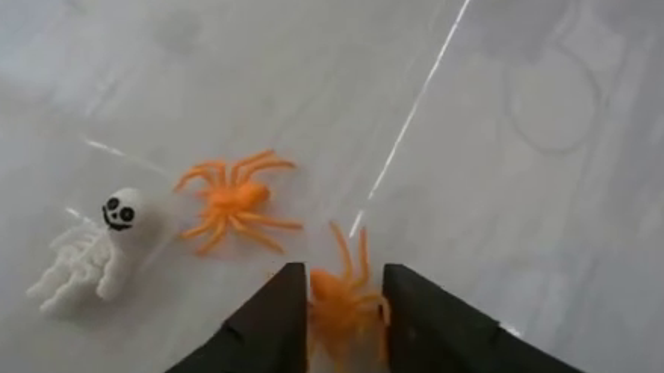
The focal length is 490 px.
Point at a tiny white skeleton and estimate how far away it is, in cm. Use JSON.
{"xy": [97, 249], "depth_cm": 11.1}
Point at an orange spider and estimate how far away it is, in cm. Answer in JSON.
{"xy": [235, 195], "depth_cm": 12.0}
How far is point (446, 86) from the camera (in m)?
0.125
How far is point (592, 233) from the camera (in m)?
0.107
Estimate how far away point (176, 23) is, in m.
0.147
